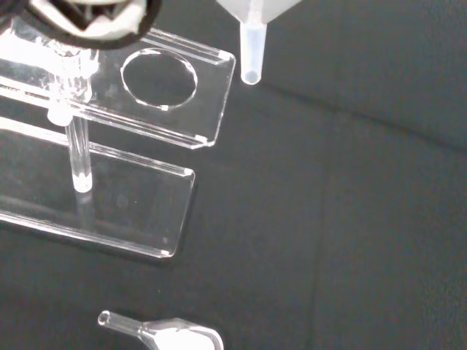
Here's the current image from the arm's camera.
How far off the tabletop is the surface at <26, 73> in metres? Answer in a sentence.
It's 0.187 metres up.

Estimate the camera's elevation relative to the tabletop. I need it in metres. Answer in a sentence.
The camera is at 0.406 metres.

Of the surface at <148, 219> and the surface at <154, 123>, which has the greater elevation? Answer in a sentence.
It's the surface at <154, 123>.

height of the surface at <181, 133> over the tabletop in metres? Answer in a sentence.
It's 0.185 metres up.

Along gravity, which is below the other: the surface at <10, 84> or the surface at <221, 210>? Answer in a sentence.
It's the surface at <221, 210>.

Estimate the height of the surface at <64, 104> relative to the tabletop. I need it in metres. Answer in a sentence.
Its height is 0.181 metres.

